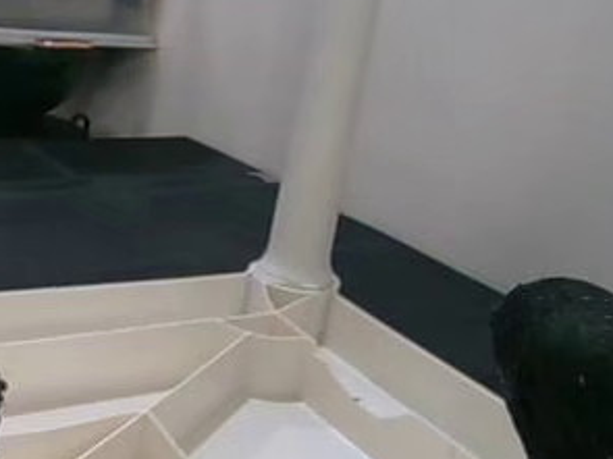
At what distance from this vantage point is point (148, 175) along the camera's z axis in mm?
798

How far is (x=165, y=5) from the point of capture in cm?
99.3

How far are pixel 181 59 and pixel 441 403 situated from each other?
0.65 m

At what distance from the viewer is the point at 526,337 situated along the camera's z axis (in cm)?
9.8

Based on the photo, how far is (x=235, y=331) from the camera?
0.44 m

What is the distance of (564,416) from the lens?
0.09 m

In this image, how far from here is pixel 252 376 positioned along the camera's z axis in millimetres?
430

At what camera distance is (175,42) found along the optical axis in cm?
97.9

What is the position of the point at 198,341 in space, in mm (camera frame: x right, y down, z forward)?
(-56, 58, 429)

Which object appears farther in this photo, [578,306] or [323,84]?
[323,84]

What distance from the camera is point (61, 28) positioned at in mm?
941

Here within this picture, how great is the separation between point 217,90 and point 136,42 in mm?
137

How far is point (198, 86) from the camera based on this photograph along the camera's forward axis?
952 mm

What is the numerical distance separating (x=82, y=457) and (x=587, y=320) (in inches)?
9.80

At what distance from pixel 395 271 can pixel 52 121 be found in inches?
21.55

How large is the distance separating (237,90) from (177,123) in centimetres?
11.2

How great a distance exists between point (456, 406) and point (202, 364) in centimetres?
12.8

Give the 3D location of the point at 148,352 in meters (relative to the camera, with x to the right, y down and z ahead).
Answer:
(-0.079, 0.061, 0.412)

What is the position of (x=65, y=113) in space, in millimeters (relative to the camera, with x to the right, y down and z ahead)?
(-314, -152, 1074)
